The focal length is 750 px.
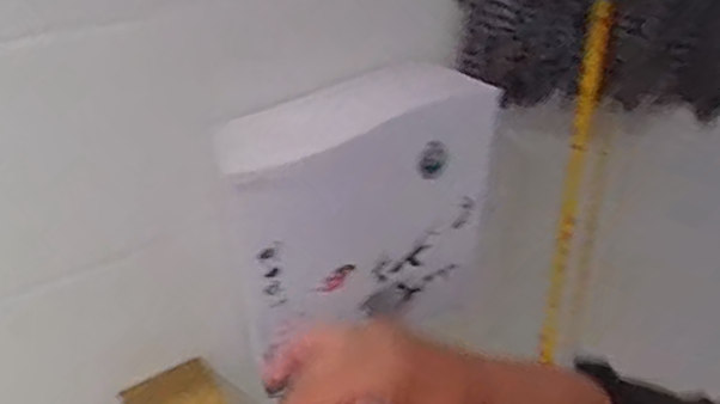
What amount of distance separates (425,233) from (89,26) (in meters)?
0.52

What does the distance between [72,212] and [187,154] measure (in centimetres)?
19.3

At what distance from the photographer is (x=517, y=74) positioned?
1137mm

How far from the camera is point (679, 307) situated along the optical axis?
1.34m

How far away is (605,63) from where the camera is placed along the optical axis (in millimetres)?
1053

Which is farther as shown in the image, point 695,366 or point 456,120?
point 695,366

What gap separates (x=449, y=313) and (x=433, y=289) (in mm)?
73

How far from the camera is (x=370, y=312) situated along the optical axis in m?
1.07

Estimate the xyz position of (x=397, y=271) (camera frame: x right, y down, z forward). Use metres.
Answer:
(0.054, 0.101, 1.077)

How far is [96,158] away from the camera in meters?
0.88

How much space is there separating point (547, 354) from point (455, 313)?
20.8cm

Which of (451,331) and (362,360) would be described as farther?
(451,331)

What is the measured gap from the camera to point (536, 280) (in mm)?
1213

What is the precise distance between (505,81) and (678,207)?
0.34 meters

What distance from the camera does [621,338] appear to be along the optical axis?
134.7 cm

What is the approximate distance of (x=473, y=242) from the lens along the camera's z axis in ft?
3.65

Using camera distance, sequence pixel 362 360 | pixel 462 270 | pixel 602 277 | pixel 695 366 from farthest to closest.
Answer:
pixel 695 366, pixel 602 277, pixel 462 270, pixel 362 360

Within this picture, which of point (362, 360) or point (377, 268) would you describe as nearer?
point (362, 360)

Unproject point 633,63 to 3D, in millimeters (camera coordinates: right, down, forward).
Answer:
(385, -195, 1051)

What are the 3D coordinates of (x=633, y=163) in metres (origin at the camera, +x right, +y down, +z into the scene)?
(0.415, -0.059, 1.133)

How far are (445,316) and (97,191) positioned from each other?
565mm

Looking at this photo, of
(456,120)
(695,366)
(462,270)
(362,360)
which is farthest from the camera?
(695,366)

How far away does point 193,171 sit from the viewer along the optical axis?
2.803ft
